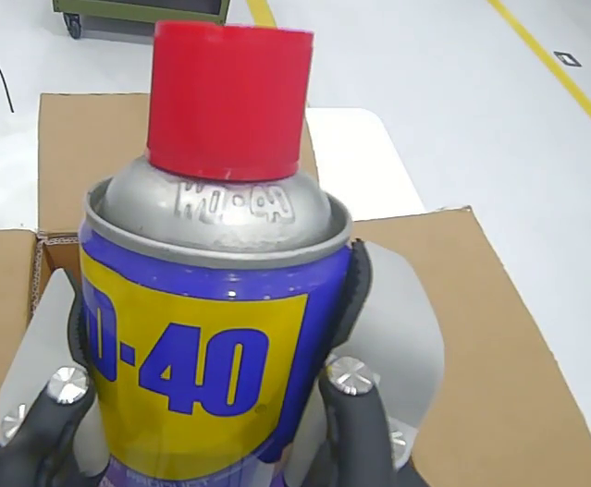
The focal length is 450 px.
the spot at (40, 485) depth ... 2.4 inches.
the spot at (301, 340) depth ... 3.8 inches.
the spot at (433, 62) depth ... 90.3 inches.
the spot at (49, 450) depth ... 2.6 inches.
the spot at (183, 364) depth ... 3.4 inches.
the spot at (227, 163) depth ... 3.5 inches.
